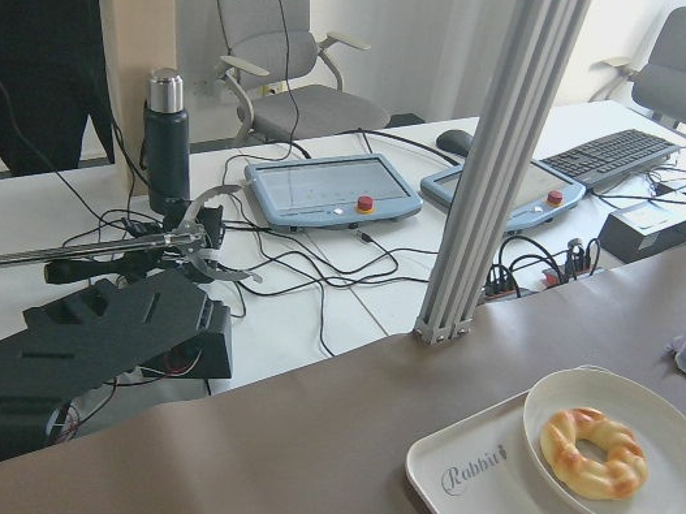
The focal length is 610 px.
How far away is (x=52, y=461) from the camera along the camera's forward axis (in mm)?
551

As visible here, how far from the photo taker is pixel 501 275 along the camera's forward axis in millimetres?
967

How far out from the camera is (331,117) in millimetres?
2172

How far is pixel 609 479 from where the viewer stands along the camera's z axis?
58.2cm

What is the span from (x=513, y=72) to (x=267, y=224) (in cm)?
62.9

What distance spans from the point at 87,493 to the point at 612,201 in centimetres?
117.6

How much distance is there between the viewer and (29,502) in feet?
1.692

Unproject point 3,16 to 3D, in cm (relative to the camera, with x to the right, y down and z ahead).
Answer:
(-65.5, -46.4, 117.5)

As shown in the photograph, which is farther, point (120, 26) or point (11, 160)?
point (11, 160)

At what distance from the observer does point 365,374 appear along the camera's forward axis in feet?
2.253

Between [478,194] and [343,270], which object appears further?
[343,270]

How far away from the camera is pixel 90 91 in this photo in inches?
52.13

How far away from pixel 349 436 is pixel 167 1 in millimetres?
717

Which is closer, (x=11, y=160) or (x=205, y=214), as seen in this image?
(x=205, y=214)

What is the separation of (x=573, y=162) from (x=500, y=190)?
877 millimetres

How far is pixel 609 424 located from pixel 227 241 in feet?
2.148

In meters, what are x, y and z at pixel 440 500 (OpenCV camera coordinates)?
(0.093, 0.232, 0.570)

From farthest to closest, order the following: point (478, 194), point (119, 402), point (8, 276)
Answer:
point (8, 276), point (119, 402), point (478, 194)

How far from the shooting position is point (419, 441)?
60.8 centimetres

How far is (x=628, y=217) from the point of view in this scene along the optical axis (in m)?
1.138

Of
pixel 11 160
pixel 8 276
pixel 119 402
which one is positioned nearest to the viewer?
pixel 119 402

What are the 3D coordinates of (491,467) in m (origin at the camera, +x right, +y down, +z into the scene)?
(0.150, 0.213, 0.607)

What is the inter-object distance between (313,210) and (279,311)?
0.248m
